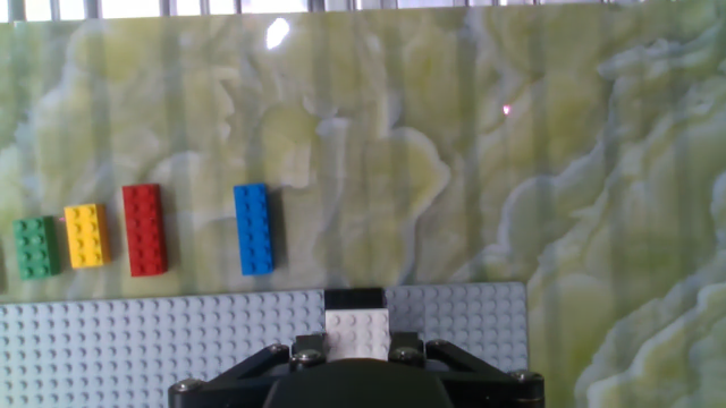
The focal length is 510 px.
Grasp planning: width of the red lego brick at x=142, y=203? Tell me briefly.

That'd be about 0.7 inches.

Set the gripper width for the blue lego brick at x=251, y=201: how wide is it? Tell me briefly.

About 0.7 inches across.

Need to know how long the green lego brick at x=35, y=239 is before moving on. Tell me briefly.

My estimate is 1.2 inches.

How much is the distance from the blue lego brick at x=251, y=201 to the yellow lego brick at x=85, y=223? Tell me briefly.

My estimate is 3.4 inches.

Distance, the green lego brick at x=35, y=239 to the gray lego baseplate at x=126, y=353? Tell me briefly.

They're about 3.0 inches apart.

